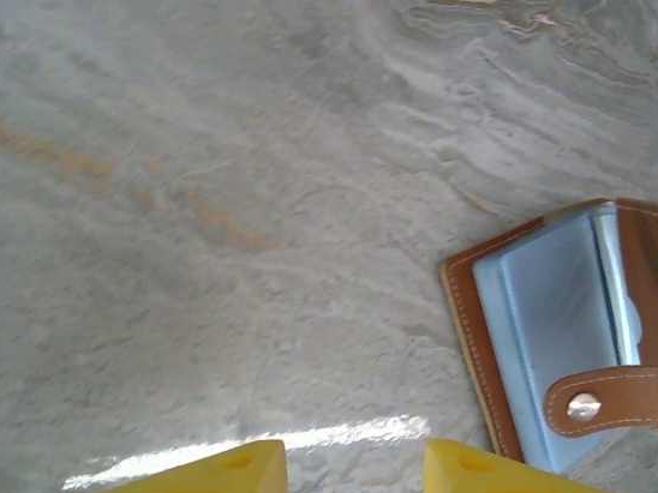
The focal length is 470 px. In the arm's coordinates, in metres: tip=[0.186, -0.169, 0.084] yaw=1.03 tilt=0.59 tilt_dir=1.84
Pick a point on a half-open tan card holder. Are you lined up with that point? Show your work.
Half-open tan card holder: at (558, 317)
Going straight down, the gripper lands at: (262, 386)
Gap right in the picture ~ 0.121 m
Gap up in the picture ~ 0.019 m
Picture right, in the arm's axes = (cos(yaw), sin(yaw)) = (cos(1.03), sin(1.03)) = (0.515, 0.857)
Picture up, in the arm's axes = (-sin(yaw), cos(yaw)) = (-0.857, 0.515)
Move = gap right * picture right + gap up * picture up = 0.121 * (0.515, 0.857) + 0.019 * (-0.857, 0.515) = (0.046, 0.113) m
Target = tip + move = (0.186, -0.169) + (0.046, 0.113) = (0.232, -0.056) m
Length of the move = sqrt(0.046**2 + 0.113**2) = 0.122 m
Lined up (within 0.02 m)? 0.122 >= 0.02, so no
